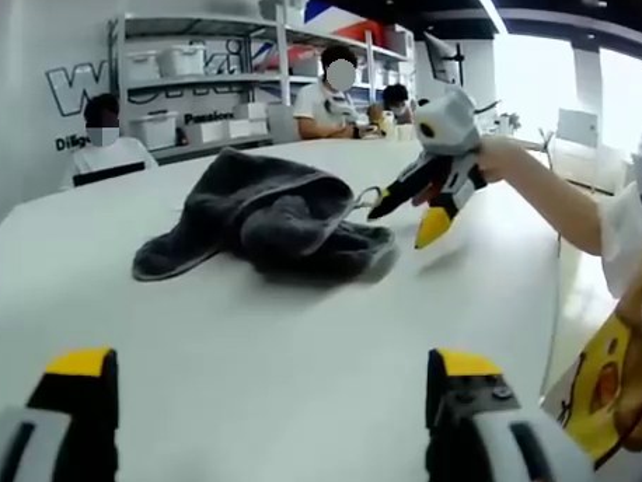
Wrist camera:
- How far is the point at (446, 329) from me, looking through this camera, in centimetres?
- approx. 23 centimetres
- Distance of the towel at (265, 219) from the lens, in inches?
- approx. 12 inches
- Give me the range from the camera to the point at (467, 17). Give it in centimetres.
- approx. 401 centimetres
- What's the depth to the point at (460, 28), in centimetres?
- approx. 439 centimetres
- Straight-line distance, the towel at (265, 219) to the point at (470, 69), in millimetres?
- approx. 6414 millimetres
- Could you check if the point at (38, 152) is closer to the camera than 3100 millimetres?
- yes
